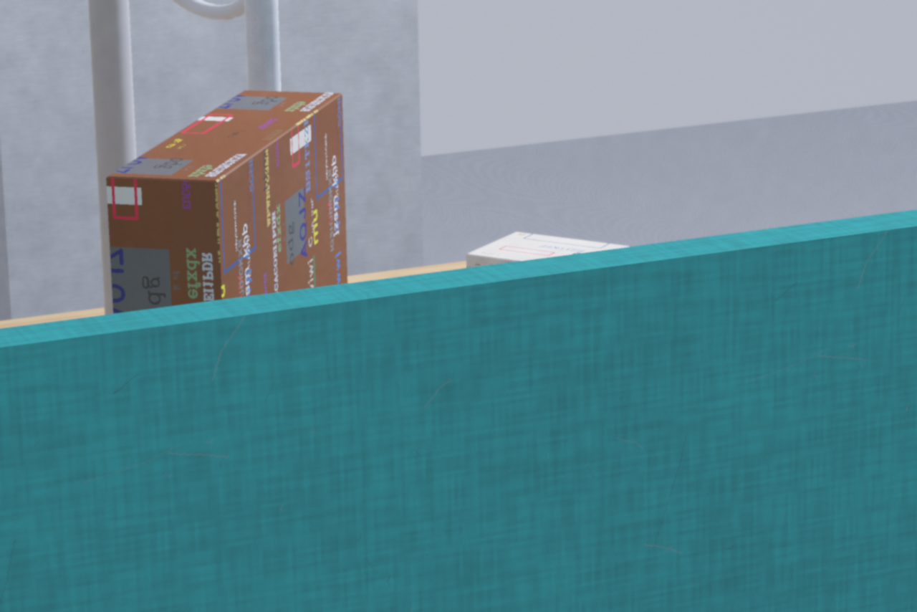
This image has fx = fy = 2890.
Operator: Along the viewing direction, how far away is the point at (95,246) in feet?
Robot: 12.9
Operator: Taking depth into account, what's the distance between the point at (81,172) and the point at (188,183) in feet?
Robot: 8.2
Operator: Give me the depth of the point at (188,183). Report lengths in feet.
Robot: 4.7
Operator: How far off is the point at (104,39) from the point at (95,246) in feet?
Robot: 6.5
